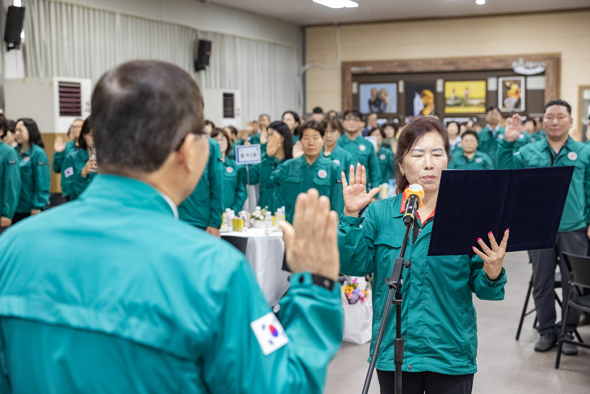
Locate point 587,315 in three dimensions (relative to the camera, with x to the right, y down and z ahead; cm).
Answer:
(252, 102, 488)

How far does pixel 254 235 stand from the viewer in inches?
193

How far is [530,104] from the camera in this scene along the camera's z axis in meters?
13.8

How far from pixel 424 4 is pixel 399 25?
74.7 inches

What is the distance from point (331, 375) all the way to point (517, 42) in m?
12.2

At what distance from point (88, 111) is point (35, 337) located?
327 inches

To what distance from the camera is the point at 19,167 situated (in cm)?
613

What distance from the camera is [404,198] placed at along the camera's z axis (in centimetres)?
200

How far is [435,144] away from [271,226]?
3152 millimetres

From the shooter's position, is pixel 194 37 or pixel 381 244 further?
pixel 194 37

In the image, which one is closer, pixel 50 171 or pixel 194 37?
pixel 50 171

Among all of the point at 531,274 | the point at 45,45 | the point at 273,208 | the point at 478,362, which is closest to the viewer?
the point at 478,362

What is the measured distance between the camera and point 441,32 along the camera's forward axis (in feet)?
47.0

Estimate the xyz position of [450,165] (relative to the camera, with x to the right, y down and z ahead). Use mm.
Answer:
(2163, -441, 7887)

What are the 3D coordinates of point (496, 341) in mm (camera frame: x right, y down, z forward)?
(1609, 1153, 4520)

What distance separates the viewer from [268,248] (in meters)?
4.90

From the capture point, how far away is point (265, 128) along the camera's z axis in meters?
9.95

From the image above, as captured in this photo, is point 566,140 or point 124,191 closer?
point 124,191

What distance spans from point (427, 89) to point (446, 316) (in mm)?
13438

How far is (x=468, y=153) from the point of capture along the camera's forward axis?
7.53 m

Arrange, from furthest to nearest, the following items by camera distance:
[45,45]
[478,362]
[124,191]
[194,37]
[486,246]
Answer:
[194,37], [45,45], [478,362], [486,246], [124,191]

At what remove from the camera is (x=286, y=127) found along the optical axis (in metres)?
6.12

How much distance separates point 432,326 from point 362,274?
0.97 ft
